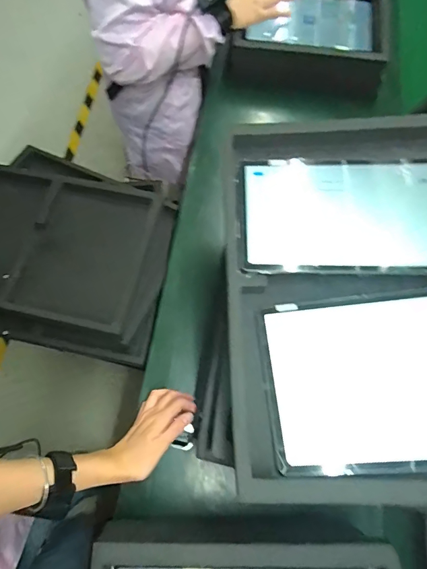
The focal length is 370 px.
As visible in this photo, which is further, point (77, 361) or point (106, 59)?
point (77, 361)

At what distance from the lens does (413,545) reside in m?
0.510

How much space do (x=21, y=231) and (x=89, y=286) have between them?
0.170 meters

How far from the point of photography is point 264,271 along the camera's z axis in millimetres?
413

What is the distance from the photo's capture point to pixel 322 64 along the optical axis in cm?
77.4

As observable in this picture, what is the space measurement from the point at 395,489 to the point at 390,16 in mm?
940

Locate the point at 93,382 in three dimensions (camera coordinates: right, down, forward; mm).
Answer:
(-440, 354, 1304)

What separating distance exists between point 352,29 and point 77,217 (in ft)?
2.428

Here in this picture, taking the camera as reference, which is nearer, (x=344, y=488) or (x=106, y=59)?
(x=344, y=488)

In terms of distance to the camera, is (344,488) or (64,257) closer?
(344,488)

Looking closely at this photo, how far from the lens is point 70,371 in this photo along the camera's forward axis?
130.0 centimetres

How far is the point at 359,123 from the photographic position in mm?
508

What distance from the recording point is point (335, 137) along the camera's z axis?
1.689 ft

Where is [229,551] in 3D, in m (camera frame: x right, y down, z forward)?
(0.013, 0.261, 0.366)

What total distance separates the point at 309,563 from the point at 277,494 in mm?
98

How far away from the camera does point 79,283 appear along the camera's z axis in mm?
679

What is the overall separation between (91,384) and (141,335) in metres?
0.766

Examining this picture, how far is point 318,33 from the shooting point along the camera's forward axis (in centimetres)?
87.1

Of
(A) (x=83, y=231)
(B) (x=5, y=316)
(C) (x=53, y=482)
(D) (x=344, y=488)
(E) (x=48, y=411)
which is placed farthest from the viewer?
(E) (x=48, y=411)

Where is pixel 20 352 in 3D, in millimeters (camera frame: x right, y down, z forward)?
(-688, 243, 1254)

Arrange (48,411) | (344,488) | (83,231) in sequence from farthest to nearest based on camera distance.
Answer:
(48,411)
(83,231)
(344,488)

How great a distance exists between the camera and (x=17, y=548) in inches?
16.73

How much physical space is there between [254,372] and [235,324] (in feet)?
0.172
